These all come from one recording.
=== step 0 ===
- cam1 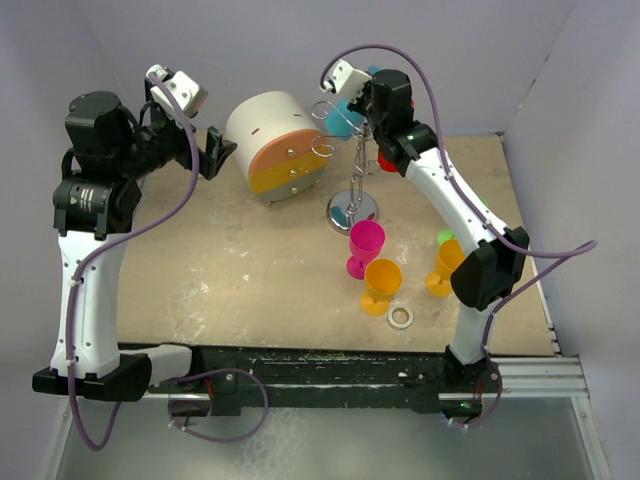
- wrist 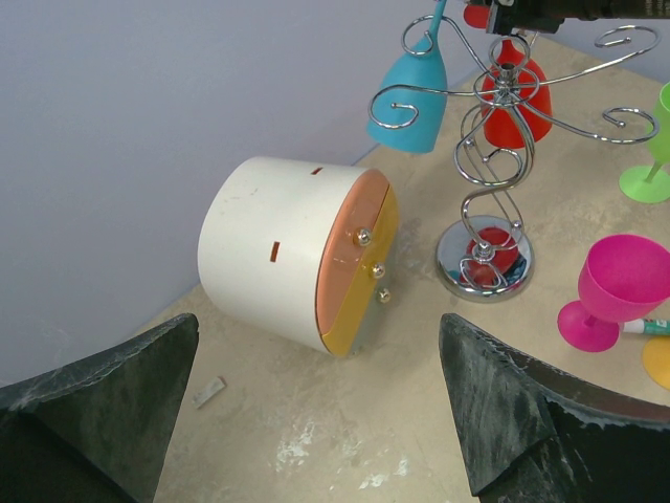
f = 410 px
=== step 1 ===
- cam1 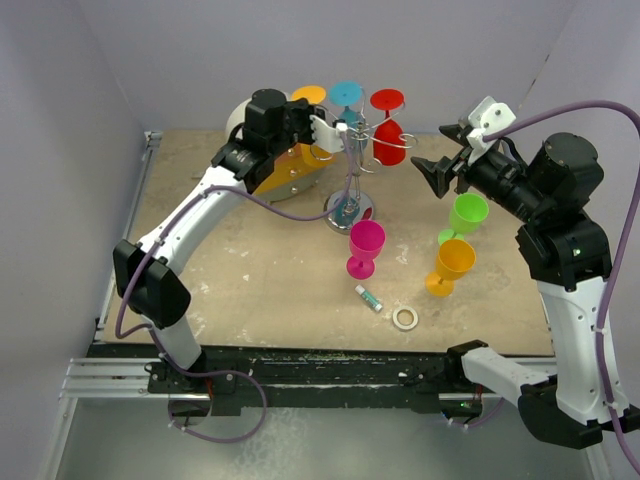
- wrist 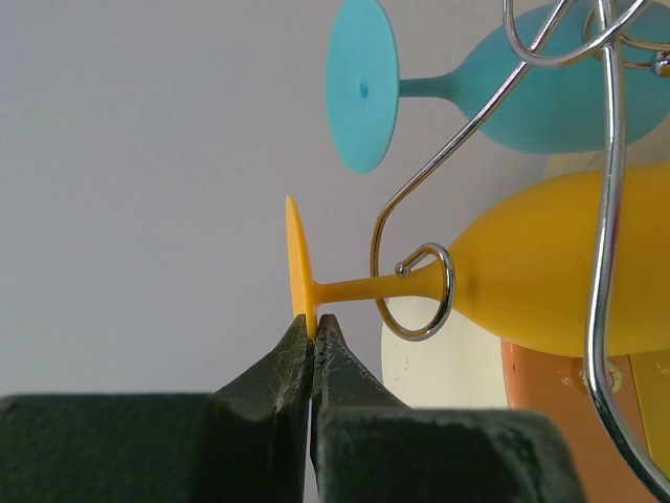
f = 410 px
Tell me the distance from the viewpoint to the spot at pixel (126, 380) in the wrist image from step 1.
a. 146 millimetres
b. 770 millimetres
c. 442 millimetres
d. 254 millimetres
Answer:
c
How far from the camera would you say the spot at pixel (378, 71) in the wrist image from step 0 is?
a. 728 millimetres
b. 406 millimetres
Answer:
a
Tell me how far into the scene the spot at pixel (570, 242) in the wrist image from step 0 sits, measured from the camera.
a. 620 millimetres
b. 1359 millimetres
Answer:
a
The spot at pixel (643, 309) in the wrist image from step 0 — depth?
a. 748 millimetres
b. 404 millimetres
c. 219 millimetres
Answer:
b
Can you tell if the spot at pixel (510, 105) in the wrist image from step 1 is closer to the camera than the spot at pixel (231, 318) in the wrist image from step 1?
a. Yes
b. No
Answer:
a
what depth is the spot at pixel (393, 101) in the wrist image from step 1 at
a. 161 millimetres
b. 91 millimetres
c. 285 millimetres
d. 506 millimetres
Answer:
a
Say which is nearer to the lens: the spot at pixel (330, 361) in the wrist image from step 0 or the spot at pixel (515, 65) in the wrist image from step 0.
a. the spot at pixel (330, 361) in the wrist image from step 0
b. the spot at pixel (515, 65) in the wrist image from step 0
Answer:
b
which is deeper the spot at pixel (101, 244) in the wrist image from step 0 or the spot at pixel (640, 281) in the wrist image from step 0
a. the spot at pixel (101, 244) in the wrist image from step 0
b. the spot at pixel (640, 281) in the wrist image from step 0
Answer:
a
